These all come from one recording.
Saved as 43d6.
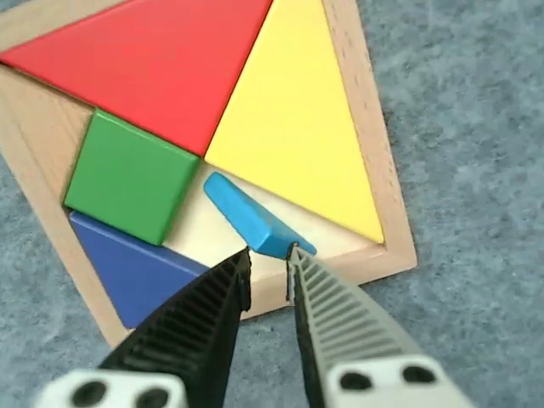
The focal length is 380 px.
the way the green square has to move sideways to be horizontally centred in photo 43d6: right.
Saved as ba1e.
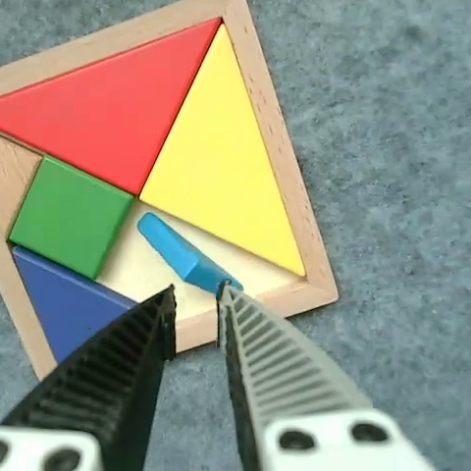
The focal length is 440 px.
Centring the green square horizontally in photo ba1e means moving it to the right.
